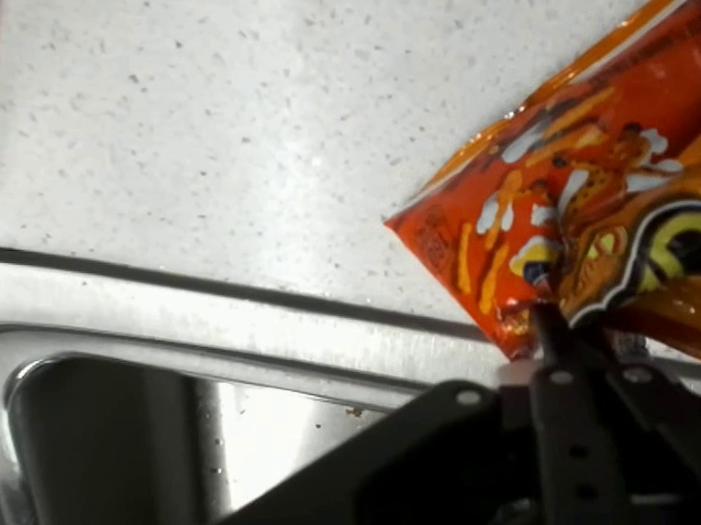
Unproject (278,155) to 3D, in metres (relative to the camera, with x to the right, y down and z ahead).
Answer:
(-0.024, -0.037, 0.237)

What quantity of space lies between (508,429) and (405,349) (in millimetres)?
146

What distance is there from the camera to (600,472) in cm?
8.6

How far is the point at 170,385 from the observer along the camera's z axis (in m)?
0.44

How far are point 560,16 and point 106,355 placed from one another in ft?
0.75

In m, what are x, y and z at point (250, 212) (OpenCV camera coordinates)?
(-0.035, -0.018, 0.251)

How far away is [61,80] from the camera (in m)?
0.25

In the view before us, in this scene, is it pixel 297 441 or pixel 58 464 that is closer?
pixel 58 464

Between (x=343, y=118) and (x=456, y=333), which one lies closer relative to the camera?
(x=343, y=118)

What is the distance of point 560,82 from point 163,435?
0.37 metres

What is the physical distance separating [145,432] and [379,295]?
264mm

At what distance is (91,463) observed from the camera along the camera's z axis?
0.41 metres

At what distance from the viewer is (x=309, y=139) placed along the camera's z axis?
0.23 m

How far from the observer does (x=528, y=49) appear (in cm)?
19.9

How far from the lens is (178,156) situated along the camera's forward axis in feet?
0.81

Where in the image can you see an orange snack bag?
(653, 169)

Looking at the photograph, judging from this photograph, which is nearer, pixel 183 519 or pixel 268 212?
pixel 268 212

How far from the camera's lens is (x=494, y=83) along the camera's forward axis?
0.21m
